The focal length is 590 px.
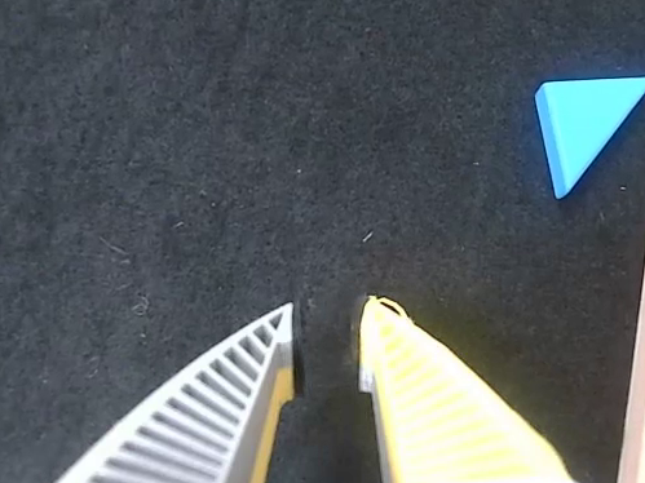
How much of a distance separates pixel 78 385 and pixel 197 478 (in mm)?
77

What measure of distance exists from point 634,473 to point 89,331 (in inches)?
5.49

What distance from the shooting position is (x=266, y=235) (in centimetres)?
16.2

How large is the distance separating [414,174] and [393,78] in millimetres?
32

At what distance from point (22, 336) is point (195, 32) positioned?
100 millimetres

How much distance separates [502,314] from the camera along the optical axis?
0.515 feet

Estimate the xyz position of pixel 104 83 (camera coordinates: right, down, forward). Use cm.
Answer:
(-6.4, -4.7, 17.4)

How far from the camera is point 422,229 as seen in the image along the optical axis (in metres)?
0.16

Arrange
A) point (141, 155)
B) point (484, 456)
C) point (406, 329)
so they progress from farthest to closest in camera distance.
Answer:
point (141, 155)
point (406, 329)
point (484, 456)

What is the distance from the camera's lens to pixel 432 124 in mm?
172

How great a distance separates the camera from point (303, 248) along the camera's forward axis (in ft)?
0.53

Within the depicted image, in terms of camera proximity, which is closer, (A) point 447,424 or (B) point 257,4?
(A) point 447,424

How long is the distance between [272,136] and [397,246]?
1.91 inches

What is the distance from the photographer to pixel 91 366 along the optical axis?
152 mm

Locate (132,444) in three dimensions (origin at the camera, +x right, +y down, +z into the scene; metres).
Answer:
(-0.030, 0.032, 0.093)

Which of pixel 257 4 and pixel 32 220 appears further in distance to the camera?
pixel 257 4

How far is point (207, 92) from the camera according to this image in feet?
0.57

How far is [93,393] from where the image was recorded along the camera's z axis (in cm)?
15.0

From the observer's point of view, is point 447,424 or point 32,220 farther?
point 32,220

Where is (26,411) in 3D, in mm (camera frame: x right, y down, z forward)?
(-74, 42, 149)

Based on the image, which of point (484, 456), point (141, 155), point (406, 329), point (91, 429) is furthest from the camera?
point (141, 155)

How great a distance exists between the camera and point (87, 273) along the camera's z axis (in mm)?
159

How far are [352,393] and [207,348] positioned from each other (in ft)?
0.13
